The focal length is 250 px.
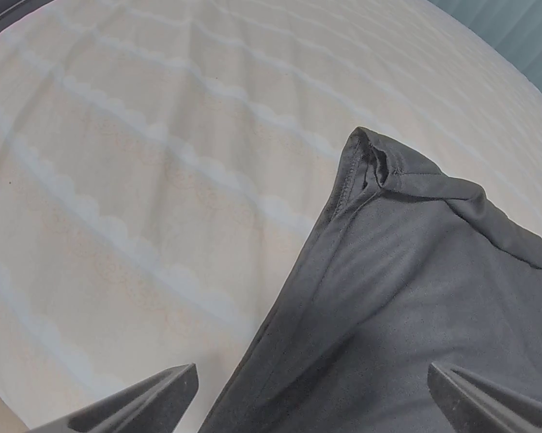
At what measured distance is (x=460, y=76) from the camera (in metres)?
0.373

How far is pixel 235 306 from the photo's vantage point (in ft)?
0.474

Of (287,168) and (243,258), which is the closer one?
(243,258)

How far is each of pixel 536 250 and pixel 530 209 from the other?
0.089 metres

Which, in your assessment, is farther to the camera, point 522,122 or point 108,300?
point 522,122

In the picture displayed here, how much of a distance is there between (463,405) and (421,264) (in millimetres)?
134

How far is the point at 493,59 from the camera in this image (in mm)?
563

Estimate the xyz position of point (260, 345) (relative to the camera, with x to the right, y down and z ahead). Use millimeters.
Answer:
(-8, 72, 131)

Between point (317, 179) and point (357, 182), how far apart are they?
3.1cm

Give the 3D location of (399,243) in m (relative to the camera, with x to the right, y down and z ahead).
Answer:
(0.097, 0.019, 0.173)

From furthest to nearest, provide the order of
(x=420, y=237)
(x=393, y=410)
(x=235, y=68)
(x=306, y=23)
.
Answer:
1. (x=306, y=23)
2. (x=235, y=68)
3. (x=420, y=237)
4. (x=393, y=410)

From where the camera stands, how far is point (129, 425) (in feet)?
0.162

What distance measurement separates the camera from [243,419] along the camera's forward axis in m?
0.111

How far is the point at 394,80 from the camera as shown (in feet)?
0.957

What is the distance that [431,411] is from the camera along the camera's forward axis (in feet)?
0.395

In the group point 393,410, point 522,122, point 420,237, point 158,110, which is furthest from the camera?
point 522,122

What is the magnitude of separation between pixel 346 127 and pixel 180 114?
148 mm

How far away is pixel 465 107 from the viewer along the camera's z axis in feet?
1.028

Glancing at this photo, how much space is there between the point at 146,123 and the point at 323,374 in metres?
0.223

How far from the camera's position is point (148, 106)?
202 millimetres

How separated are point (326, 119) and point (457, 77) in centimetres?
36.8

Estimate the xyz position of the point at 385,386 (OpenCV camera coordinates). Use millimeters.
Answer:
(71, 109, 127)

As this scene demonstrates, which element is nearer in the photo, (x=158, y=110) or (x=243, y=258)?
(x=243, y=258)
